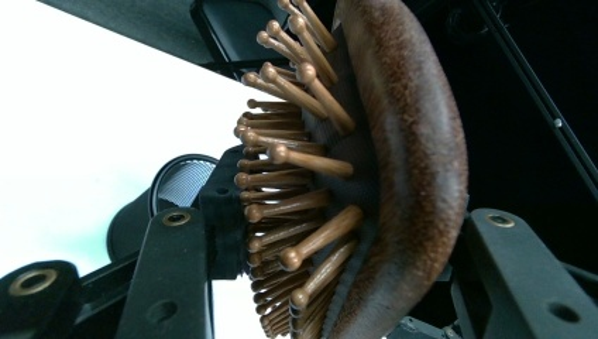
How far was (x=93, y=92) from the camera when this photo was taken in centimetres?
30.6

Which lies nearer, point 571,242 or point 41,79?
point 41,79

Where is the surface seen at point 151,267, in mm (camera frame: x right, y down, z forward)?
(-29, 19, 61)

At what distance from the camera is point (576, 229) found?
89.2 centimetres

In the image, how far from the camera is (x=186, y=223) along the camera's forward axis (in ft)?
0.247

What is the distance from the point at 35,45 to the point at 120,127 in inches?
4.41

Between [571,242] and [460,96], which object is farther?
[460,96]

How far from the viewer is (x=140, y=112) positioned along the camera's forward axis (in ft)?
1.100

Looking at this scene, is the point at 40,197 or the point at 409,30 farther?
the point at 40,197

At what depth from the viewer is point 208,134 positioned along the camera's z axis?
1.291 feet

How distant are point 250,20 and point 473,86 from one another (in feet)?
2.833

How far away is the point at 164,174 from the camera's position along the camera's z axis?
0.713 ft

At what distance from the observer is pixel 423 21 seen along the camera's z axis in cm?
124.8

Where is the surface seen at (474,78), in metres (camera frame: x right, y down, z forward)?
(0.674, -0.349, 1.166)

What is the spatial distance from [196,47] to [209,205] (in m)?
1.562

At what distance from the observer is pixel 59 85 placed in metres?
0.285

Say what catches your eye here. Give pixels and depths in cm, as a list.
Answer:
- bristles [296,175]: 8.9 cm

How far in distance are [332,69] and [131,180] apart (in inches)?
10.96
